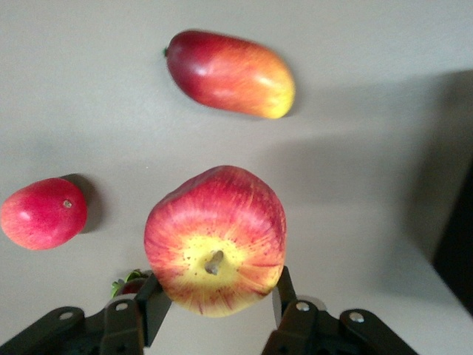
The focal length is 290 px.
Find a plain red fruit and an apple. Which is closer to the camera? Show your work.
Plain red fruit: pixel (44, 212), depth ~ 28.4 cm
Apple: pixel (215, 240), depth ~ 11.9 cm
Compare the depths: 11.9 < 28.4
Closer to the camera: apple
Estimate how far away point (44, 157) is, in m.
0.334
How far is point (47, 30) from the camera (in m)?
0.295
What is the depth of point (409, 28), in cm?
26.5
